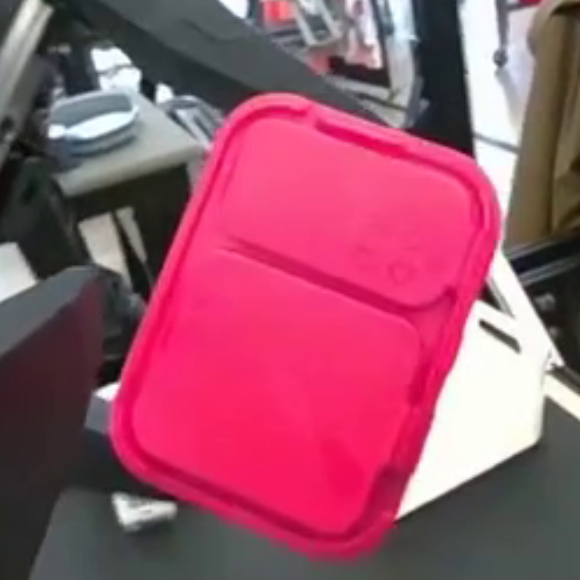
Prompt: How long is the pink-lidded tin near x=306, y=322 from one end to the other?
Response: 66 millimeters

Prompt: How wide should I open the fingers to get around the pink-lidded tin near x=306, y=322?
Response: 47 millimeters

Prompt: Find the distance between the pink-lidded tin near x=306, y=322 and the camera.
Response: 115 millimeters

